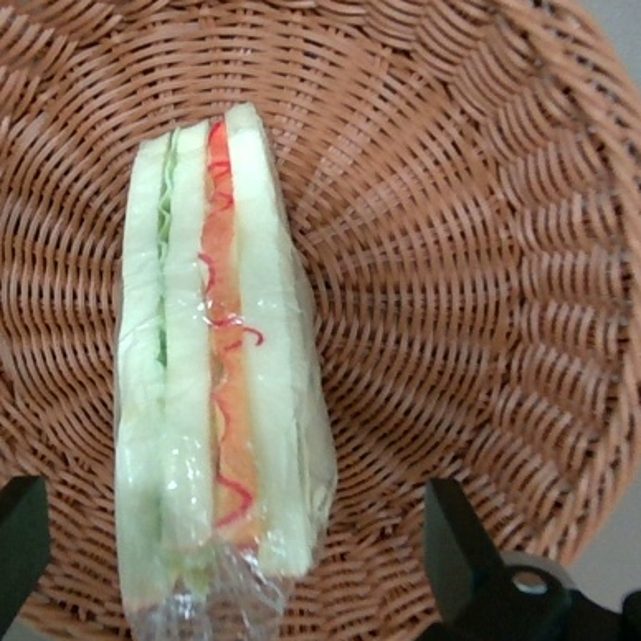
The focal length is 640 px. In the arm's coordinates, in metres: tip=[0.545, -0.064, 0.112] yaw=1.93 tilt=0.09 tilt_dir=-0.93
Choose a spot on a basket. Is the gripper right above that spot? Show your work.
Basket: at (479, 199)
Where the gripper would land: (241, 488)
Offset right in the image ≈ 0.076 m
Offset up in the image ≈ 0.068 m
Image right, in the arm's axes = (cos(yaw), sin(yaw)) = (cos(1.93), sin(1.93)) = (-0.352, 0.936)
Image up, in the arm's axes = (-sin(yaw), cos(yaw)) = (-0.936, -0.352)
Move = offset right × image right + offset up × image up = 0.076 × (-0.352, 0.936) + 0.068 × (-0.936, -0.352) = (-0.090, 0.047) m
New position = tip + move = (0.545, -0.064) + (-0.090, 0.047) = (0.455, -0.017) m
Distance to move = √((-0.090)² + 0.047²) = 0.102 m
Lined up (within 0.02 m)? 0.102 ≥ 0.02, so no
